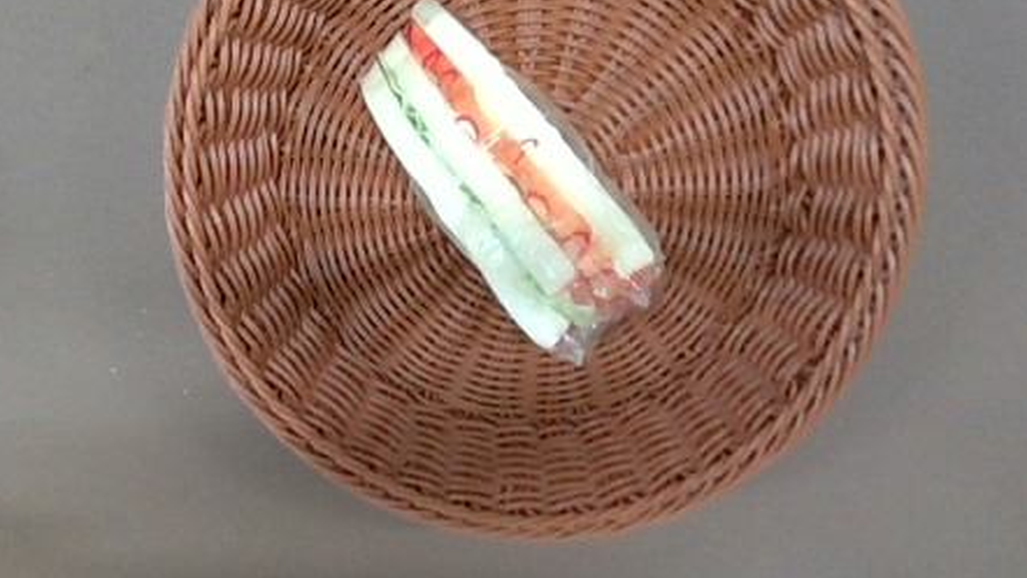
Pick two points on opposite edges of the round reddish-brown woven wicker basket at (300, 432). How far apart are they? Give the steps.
Real size ~ 28.8 cm
Edge pixels: (166, 171), (923, 171)
Size in the image = 923 - 166 = 757 px
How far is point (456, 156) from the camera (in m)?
0.317
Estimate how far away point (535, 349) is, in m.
0.409
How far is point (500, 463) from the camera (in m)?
0.413
